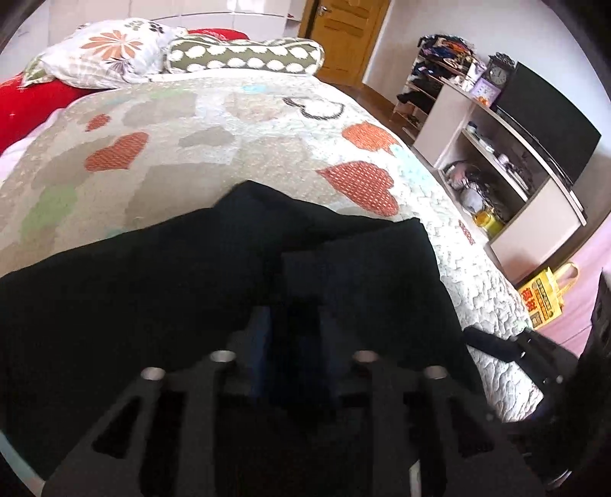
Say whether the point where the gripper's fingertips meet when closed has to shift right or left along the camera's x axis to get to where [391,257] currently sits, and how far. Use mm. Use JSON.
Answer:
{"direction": "right", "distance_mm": 69}

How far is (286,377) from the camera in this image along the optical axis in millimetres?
107

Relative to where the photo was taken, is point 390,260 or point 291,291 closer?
point 291,291

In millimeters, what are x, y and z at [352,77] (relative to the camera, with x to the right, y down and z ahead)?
(744, -2180, 2327)

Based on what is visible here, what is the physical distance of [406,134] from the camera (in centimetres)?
176.2

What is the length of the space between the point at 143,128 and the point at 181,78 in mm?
270

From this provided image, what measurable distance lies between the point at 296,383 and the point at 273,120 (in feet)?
1.033

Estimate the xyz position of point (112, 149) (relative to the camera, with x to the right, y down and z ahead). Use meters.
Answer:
(-0.230, -0.128, 0.213)

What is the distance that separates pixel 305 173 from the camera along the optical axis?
0.762 ft

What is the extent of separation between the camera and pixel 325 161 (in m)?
0.250

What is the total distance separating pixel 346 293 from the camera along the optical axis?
0.439 ft

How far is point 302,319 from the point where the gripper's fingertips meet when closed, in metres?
0.010

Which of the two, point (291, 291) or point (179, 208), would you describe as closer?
point (291, 291)

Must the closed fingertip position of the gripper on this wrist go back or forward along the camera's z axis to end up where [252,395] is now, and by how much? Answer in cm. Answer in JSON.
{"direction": "back", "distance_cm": 7.4}

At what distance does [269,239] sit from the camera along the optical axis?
0.157 m

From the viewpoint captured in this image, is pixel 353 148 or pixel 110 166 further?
pixel 353 148

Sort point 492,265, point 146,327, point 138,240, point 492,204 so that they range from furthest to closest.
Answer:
point 492,204 → point 492,265 → point 138,240 → point 146,327

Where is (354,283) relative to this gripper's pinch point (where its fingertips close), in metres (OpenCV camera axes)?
(0.037, -0.015, 0.007)

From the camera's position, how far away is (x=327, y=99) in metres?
0.393

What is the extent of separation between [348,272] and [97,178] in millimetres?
269

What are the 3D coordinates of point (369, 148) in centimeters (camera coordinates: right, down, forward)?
(10.2, -13.8, 28.6)

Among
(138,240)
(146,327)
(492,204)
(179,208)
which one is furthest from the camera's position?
(492,204)

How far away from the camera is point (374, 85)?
227.5 cm

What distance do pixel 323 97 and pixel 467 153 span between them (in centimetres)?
141.8

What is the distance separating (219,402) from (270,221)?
12.7cm

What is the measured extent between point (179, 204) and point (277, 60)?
51.4 centimetres

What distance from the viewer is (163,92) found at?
1.021 ft
